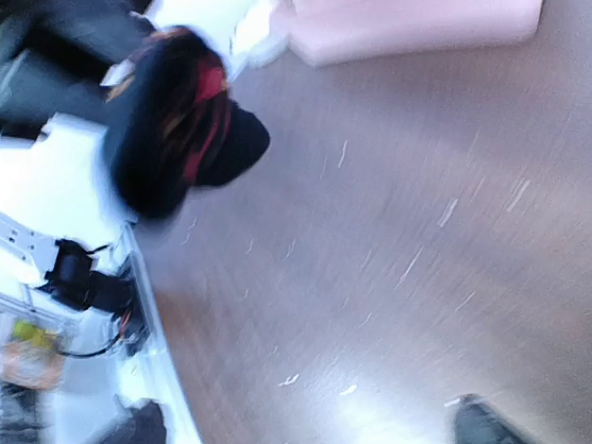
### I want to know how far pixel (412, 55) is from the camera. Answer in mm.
Close to 317 mm.

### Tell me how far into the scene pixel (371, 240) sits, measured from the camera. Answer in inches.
Depth: 10.3 in.

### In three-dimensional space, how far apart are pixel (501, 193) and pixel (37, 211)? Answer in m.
Roughly 0.720 m in a straight line.

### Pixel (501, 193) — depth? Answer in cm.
About 20.5 cm.

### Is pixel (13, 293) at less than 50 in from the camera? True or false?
True.

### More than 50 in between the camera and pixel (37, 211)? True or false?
False.

